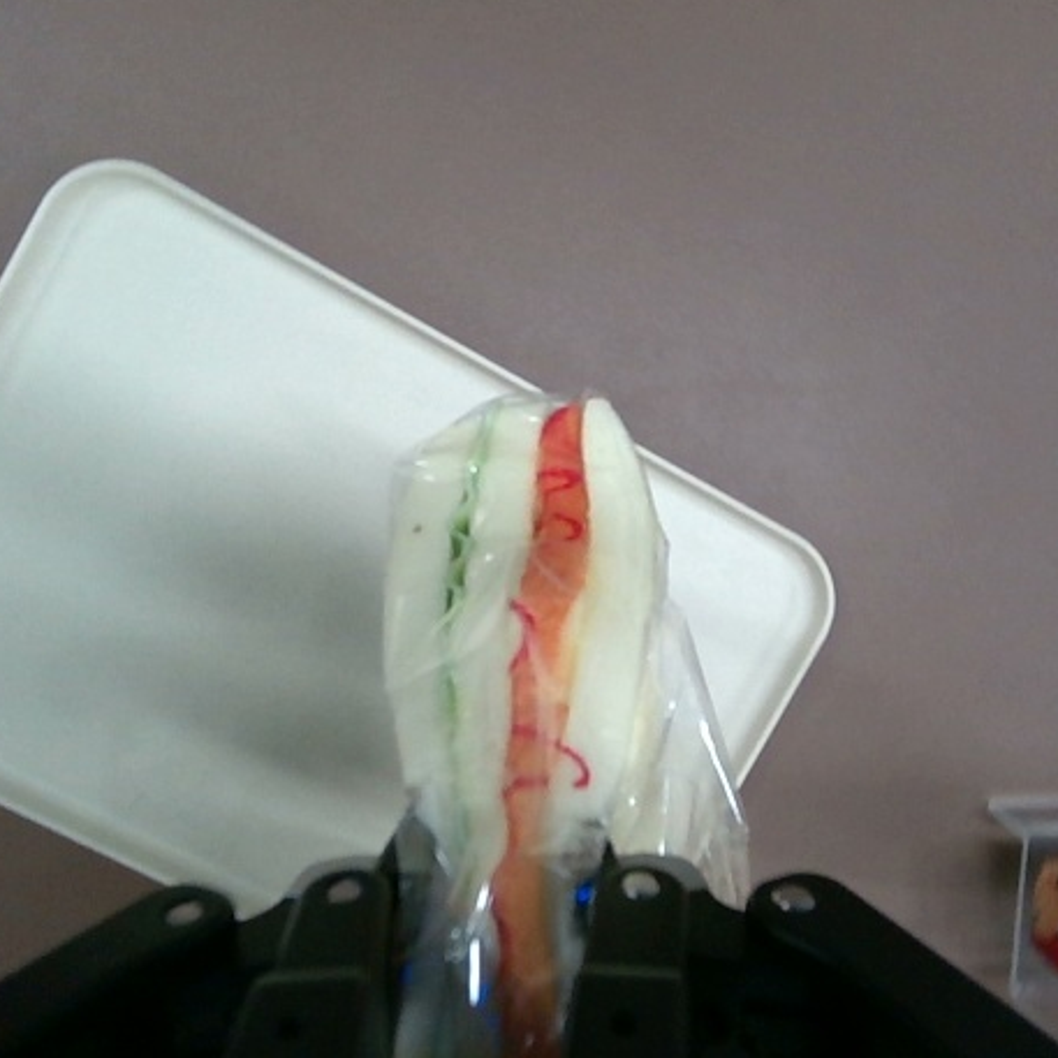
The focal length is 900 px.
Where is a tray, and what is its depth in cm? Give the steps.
Location: (121, 575)
Opposite edges: (48, 824), (344, 282)
Apparent size = sqrt((344 - 48)^2 + (824 - 282)^2) = 618 px
Physical size: about 27.2 cm
Depth = focal length * physical size / apparent size = 900 * 27.2 / 618 = 39.6 cm
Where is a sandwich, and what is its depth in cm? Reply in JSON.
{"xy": [526, 644], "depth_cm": 14.9}
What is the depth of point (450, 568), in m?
0.168
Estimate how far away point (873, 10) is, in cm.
39.7
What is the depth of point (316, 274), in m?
0.383
